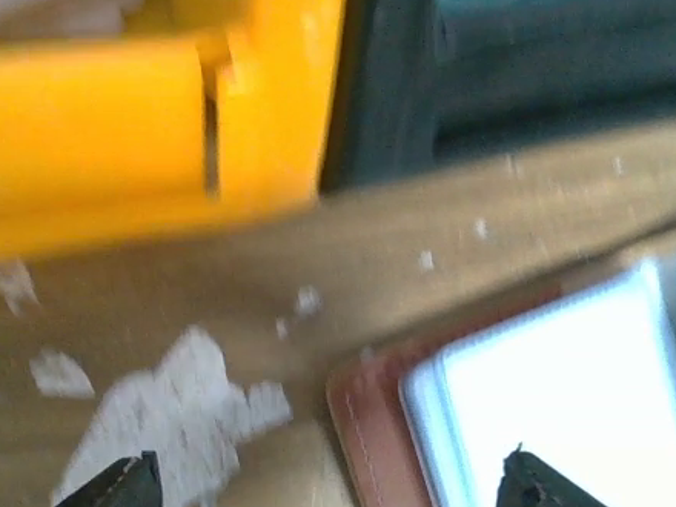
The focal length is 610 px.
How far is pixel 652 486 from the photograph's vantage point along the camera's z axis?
13.3cm

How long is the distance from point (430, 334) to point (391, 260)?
18mm

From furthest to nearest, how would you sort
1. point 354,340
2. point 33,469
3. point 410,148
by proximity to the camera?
point 354,340, point 33,469, point 410,148

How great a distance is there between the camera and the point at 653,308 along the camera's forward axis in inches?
5.39

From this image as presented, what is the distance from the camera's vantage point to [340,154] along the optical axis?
0.210 feet

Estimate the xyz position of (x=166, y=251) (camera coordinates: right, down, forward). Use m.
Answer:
(-0.032, 0.000, 0.112)

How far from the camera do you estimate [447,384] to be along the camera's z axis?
119 mm

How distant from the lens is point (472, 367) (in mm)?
121

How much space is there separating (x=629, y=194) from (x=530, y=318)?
47 mm

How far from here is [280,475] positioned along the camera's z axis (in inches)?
4.60

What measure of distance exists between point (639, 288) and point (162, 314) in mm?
104

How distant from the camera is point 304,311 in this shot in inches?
4.74

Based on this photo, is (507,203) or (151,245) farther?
(507,203)

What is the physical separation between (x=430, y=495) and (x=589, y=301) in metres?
0.05

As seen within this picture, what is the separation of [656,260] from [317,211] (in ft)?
0.28

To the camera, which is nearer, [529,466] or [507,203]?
[529,466]

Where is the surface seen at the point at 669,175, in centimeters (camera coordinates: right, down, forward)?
(8.3, -1.9, 15.3)

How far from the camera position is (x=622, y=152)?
14.9cm

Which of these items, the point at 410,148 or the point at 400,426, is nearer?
the point at 410,148

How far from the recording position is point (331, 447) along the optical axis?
121 mm

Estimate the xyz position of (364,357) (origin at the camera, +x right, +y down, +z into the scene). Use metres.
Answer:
(0.006, 0.021, 0.124)

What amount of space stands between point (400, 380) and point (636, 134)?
8.6 cm

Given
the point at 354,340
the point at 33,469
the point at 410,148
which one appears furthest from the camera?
the point at 354,340
